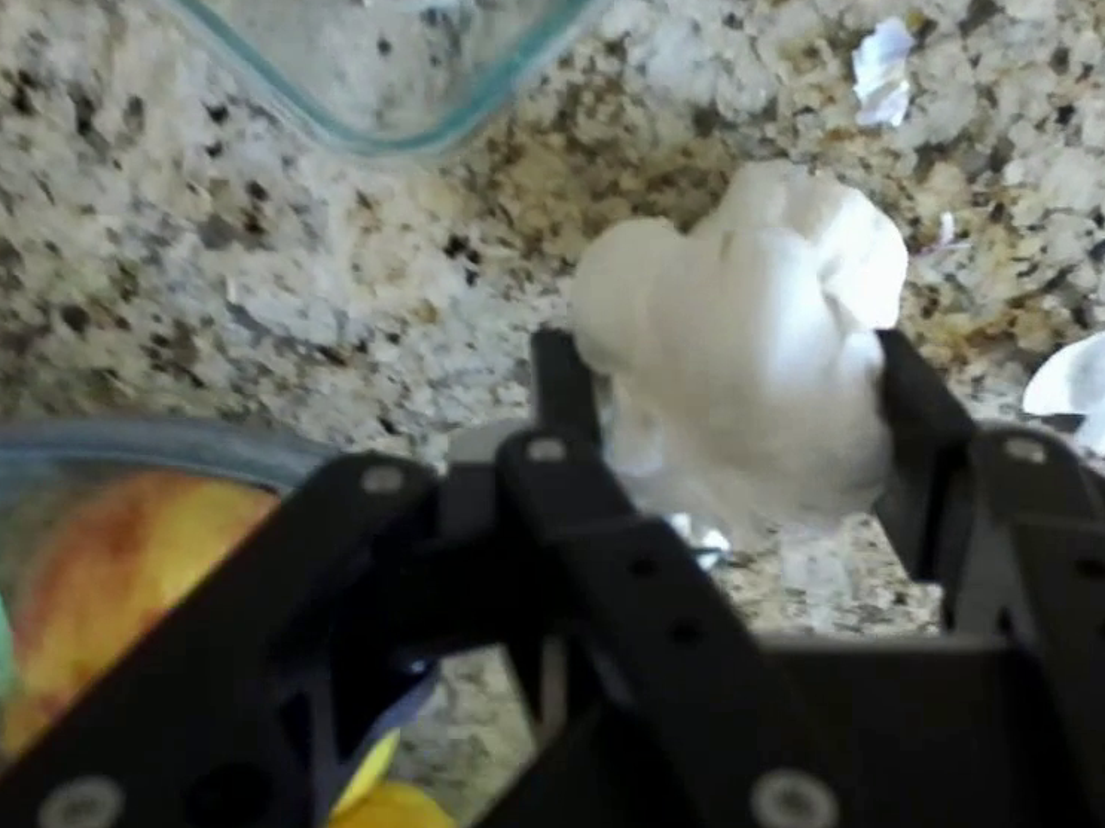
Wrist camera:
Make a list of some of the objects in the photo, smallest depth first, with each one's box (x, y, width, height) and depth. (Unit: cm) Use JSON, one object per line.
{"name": "white garlic peel", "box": [571, 162, 338, 376], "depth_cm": 15.1}
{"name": "yellow fruit", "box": [3, 471, 394, 342], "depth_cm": 26.6}
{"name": "white garlic peel", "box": [852, 18, 64, 108], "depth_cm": 29.5}

